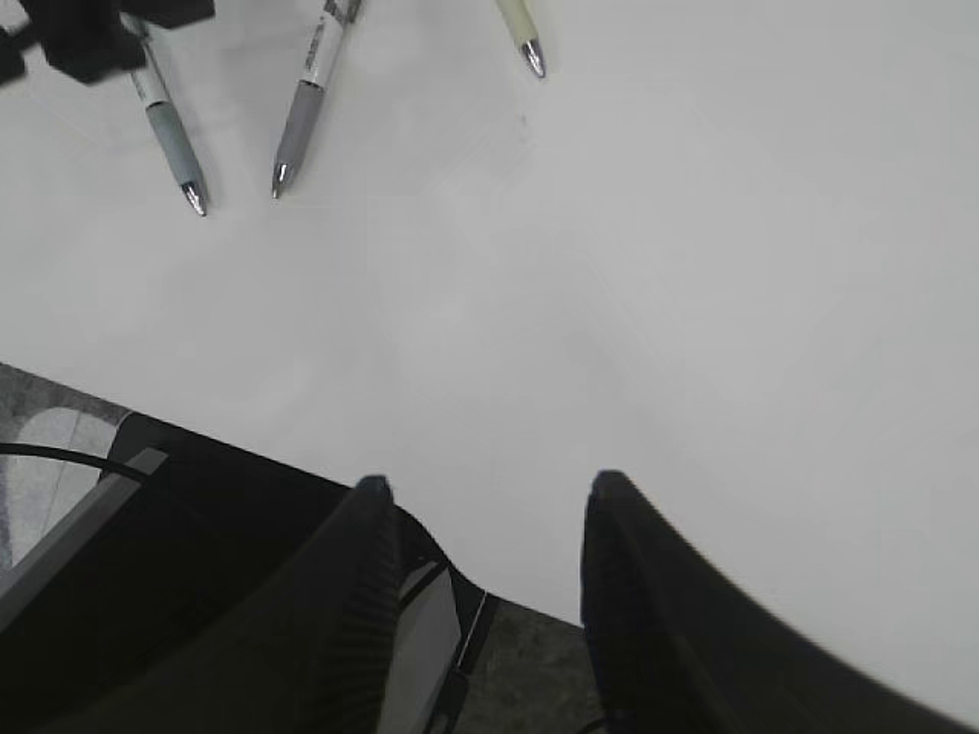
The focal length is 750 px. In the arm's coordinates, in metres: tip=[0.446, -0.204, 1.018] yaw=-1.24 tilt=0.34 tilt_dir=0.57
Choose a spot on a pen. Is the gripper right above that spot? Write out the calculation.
Pen: at (308, 84)
Where the gripper would land: (514, 343)
Gap right in the picture ≈ -0.096 m
Gap up in the picture ≈ 0.119 m
Picture right, in the arm's axes = (cos(yaw), sin(yaw)) = (cos(-1.24), sin(-1.24)) = (0.325, -0.946)
Picture up, in the arm's axes = (-sin(yaw), cos(yaw)) = (0.946, 0.325)
Move = gap right * picture right + gap up * picture up = -0.096 * (0.325, -0.946) + 0.119 * (0.946, 0.325) = (0.081, 0.129) m
New position = tip + move = (0.446, -0.204) + (0.081, 0.129) = (0.527, -0.075) m
Distance to move = sqrt(0.081^2 + 0.129^2) = 0.152 m
Lined up (within 0.02 m)? 0.152 >= 0.02, so no
